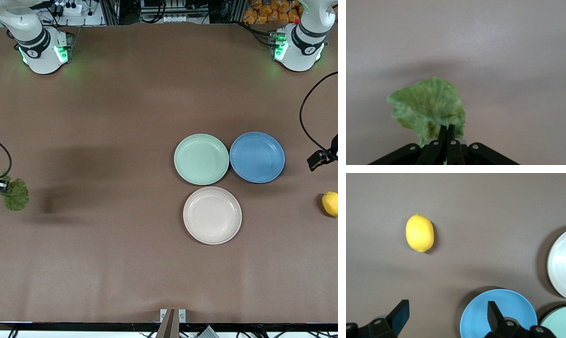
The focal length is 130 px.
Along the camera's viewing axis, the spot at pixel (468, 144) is 331 mm out.
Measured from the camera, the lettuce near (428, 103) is 163 mm away.
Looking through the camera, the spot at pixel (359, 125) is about 320 mm away.
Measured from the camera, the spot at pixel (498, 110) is 313 mm away.
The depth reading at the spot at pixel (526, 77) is 296 mm.
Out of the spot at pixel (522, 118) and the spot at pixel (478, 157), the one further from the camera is the spot at pixel (522, 118).
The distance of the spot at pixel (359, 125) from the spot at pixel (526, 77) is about 410 mm.
